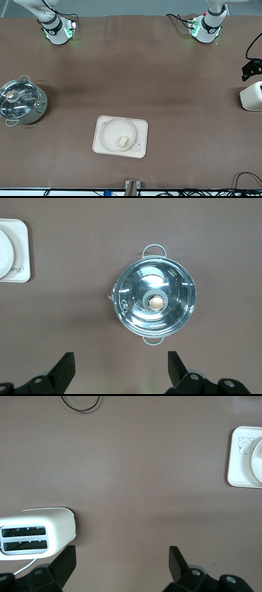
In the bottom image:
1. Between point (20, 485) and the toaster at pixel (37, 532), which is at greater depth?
point (20, 485)
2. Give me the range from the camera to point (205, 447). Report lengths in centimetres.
59.1
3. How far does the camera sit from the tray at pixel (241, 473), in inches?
23.5
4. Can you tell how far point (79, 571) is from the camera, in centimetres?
62.6
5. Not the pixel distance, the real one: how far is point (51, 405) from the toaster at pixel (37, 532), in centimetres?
45.7
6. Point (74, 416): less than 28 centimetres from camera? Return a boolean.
False
